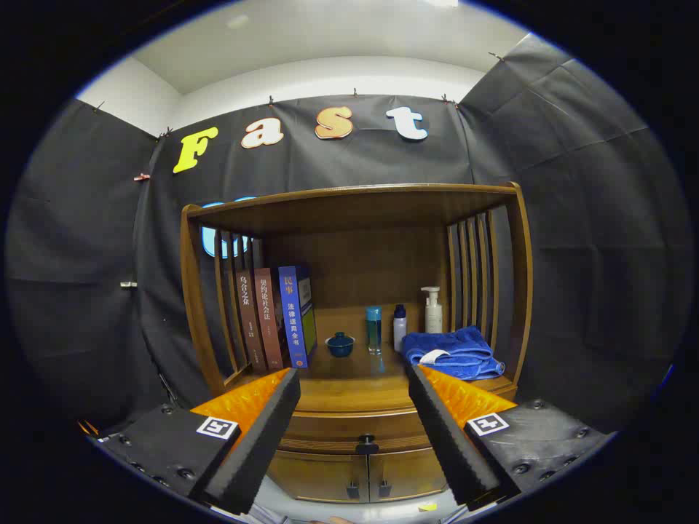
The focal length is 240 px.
Check whether the spot at pixel [212, 307] lies at a greater depth than the spot at pixel [373, 193].
Yep

Depth of the spot at pixel [341, 106] from the viewer (inches)? Digits only.
42.9

Taking 14 inches as the threshold, is the spot at pixel [529, 166] beyond it from the camera?
Yep

